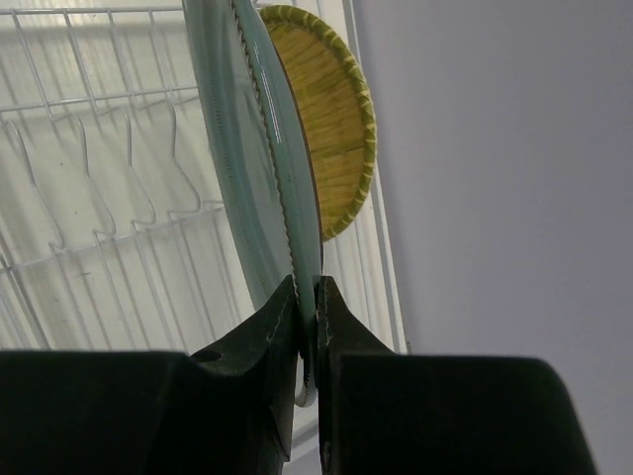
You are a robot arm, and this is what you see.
From this vantage point, how far off is pixel [603, 212]?
A. 9 cm
B. 47 cm
C. 15 cm
D. 27 cm
D

distance camera pixel [563, 46]
A. 18 cm
B. 26 cm
C. 37 cm
B

Which of these two is further from the camera: pixel [384, 124], pixel [505, 236]?
A. pixel [505, 236]
B. pixel [384, 124]
B

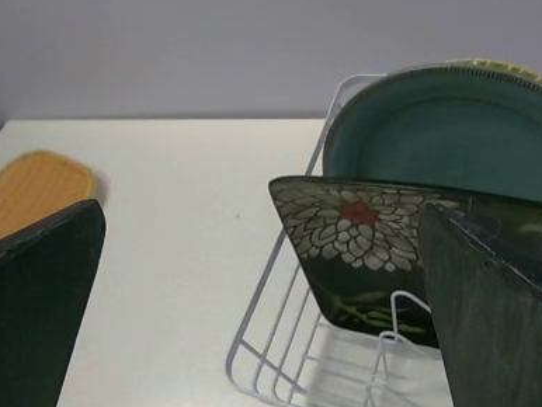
From this vantage point, how far off is the teal plate located at [478, 157]?
A. 38 cm
B. 9 cm
C. 18 cm
A

distance camera the black floral plate located at [372, 236]
A. 67 cm
B. 38 cm
B

Which of these two is further from the camera: pixel [406, 100], pixel [374, 20]?
A. pixel [374, 20]
B. pixel [406, 100]
A

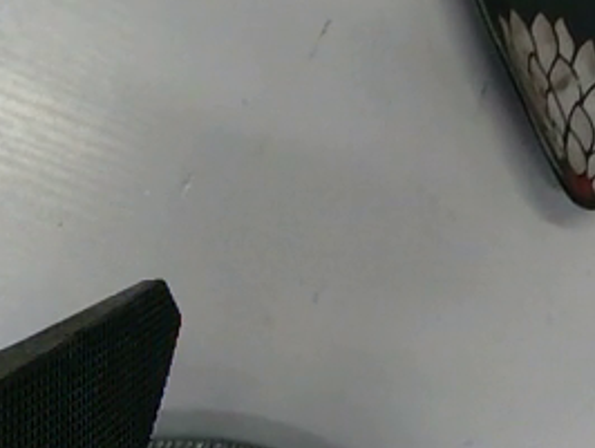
From this vantage point, how far off is pixel [269, 357]?
A. 20 cm
B. 29 cm
C. 42 cm
D. 60 cm
B

distance camera pixel [3, 411]
A. 10 cm
B. 5 cm
A

Which of these two is further from the camera: pixel [490, 191], pixel [48, 155]?
A. pixel [490, 191]
B. pixel [48, 155]
A

